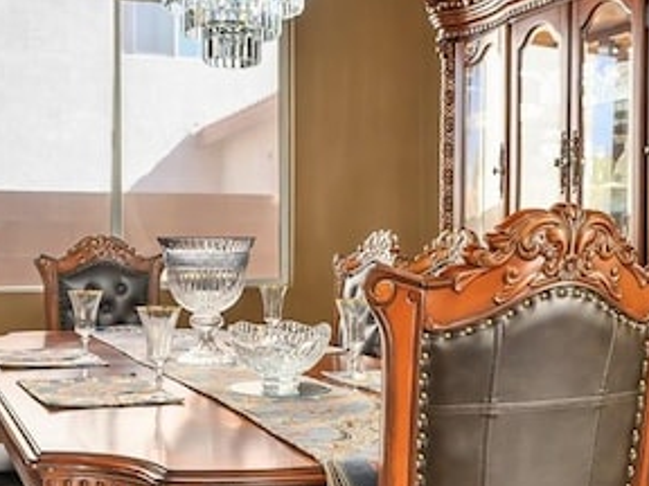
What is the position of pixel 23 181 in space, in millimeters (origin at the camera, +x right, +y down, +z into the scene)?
(-1371, -282, 4512)

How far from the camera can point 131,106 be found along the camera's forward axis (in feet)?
15.4

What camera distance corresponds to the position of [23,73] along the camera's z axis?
452cm

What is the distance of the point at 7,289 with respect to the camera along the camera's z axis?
4453 mm

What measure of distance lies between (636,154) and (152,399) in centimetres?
175

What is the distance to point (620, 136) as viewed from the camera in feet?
10.5

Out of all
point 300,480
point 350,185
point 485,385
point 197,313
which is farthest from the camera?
point 350,185

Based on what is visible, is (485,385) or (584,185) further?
(584,185)

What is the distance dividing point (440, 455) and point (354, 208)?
12.5ft

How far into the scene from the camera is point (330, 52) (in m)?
4.99

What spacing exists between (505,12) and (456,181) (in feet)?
2.38

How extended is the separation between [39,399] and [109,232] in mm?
2555

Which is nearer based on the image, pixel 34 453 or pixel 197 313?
pixel 34 453

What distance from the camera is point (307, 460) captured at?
1649 mm

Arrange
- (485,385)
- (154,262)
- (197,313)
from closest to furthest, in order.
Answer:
(485,385)
(197,313)
(154,262)

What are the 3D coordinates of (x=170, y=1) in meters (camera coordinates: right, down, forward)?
(-0.45, -0.70, 2.89)

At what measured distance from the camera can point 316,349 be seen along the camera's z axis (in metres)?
2.31

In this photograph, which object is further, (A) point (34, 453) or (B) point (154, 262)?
(B) point (154, 262)

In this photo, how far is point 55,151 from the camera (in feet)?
15.0

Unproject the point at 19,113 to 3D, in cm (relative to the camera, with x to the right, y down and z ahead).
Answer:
(-139, -59, 451)

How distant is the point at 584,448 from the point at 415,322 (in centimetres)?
36

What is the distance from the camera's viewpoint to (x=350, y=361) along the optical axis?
2.59m

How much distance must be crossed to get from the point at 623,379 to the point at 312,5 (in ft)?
12.6
